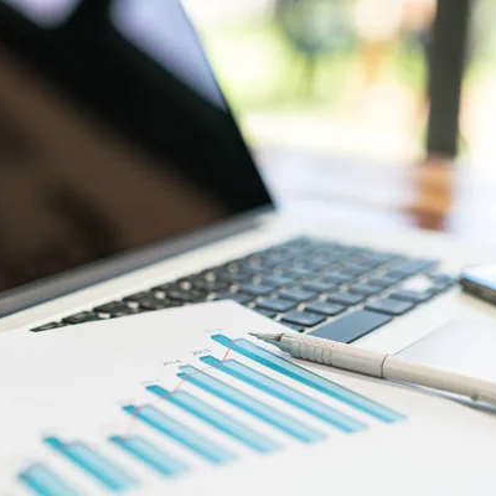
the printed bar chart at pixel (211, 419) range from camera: 43.5 centimeters
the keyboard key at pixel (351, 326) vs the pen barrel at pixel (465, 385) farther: the keyboard key
